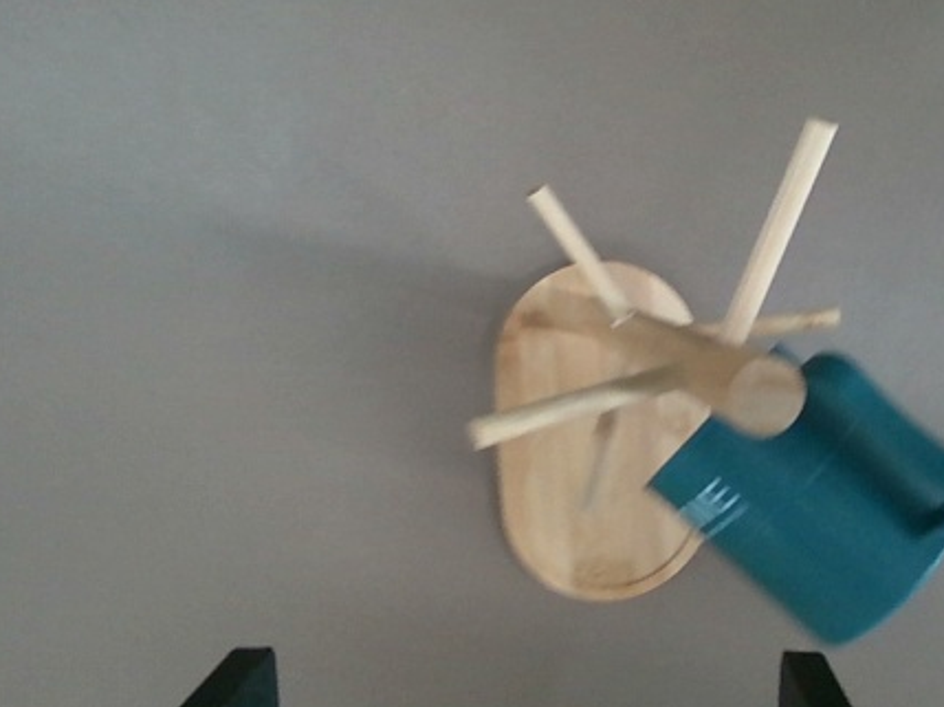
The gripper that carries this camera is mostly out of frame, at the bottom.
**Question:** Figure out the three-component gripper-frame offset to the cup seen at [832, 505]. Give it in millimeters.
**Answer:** 99 millimeters to the right, 6 millimeters up, 138 millimeters forward

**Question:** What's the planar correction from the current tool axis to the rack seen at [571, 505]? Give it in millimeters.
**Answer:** 3 millimeters to the right, 52 millimeters down

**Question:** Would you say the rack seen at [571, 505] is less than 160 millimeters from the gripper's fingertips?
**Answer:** no

